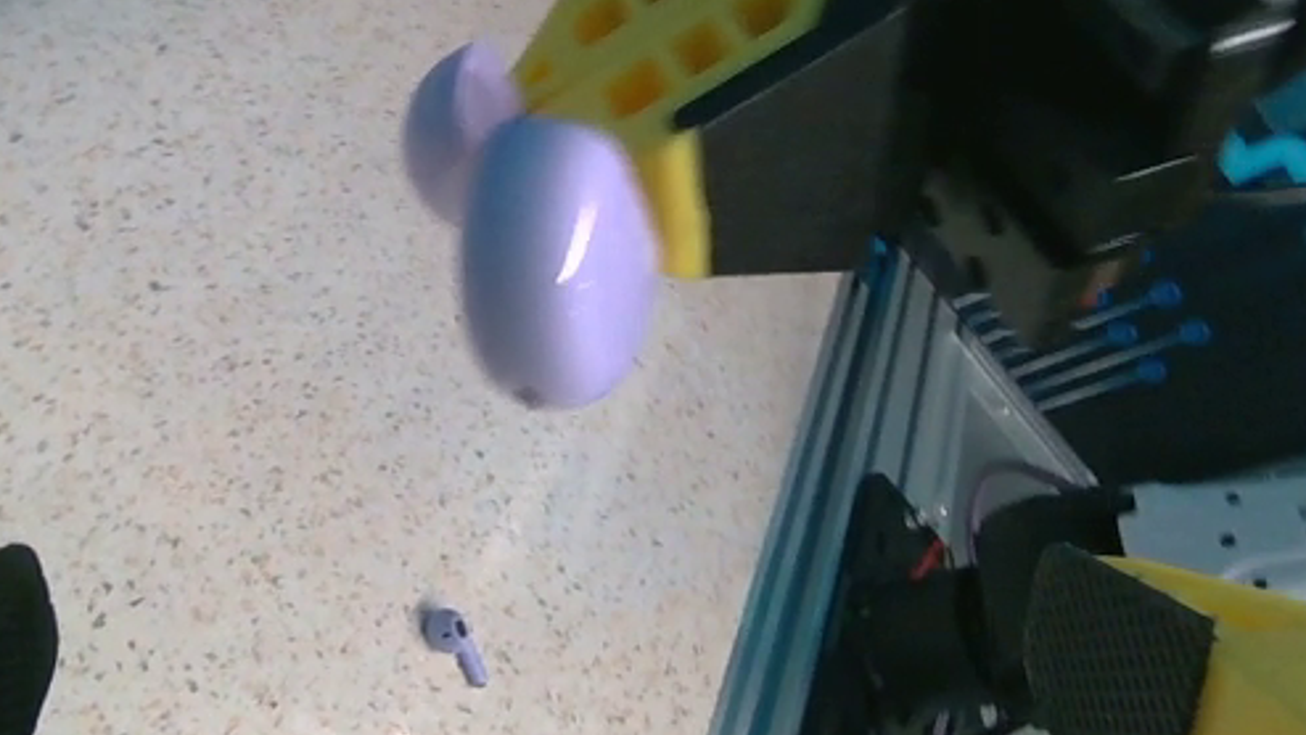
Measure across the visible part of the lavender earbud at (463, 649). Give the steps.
Physical size ≈ 3.1 cm
Endpoints: (427, 614), (487, 673)
Size in the image = √((487 − 427)² + (673 − 614)²) = 84 px
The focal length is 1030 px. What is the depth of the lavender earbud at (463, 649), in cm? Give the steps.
Distance from the camera = focal length × physical size / size in the image = 1030 × 3.1 / 84 = 38.0 cm
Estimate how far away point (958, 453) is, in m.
0.67
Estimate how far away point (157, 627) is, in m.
0.31
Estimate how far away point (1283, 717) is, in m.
0.06
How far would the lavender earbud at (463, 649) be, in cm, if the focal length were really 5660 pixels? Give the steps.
Distance from the camera = focal length × physical size / size in the image = 5660 × 3.1 / 84 = 208.9 cm
